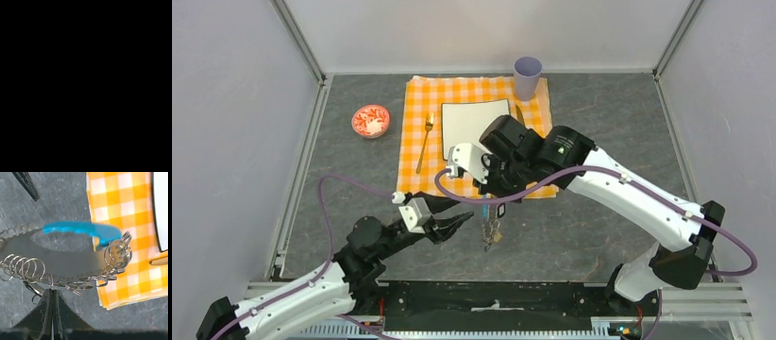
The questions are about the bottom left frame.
Input: Please compare the spot at pixel (x=143, y=307) and the spot at pixel (x=11, y=228) and say which is nearer to the camera.
Output: spot at pixel (x=11, y=228)
Input: I want to know how far the spot at pixel (x=135, y=220) is from the camera. (Unit: cm)
Output: 39.4
Input: the spot at pixel (x=80, y=278) or the spot at pixel (x=127, y=221) nearer to camera
Output: spot at pixel (x=80, y=278)
